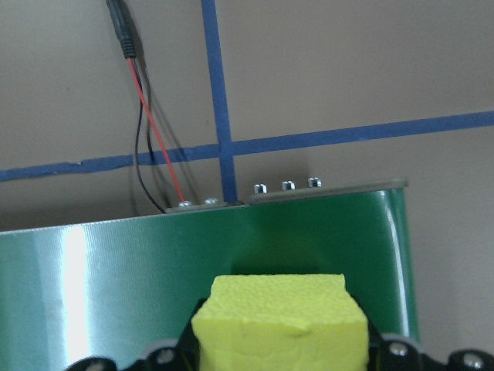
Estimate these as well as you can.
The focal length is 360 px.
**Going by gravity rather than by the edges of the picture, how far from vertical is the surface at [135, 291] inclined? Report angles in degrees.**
90

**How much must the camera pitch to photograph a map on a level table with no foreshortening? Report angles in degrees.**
5

